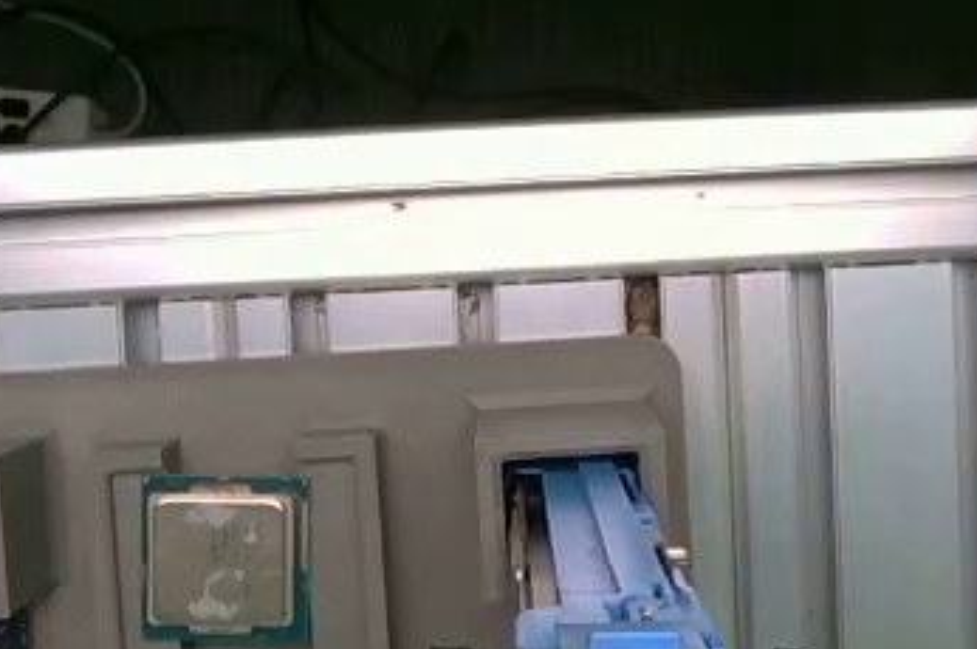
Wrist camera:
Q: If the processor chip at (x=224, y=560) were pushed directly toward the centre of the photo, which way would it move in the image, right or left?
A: right
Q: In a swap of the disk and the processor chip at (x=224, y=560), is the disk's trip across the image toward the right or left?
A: left
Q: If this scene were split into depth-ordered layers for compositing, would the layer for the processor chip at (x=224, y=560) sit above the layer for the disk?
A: no
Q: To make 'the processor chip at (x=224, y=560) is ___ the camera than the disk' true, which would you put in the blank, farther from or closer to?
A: farther from
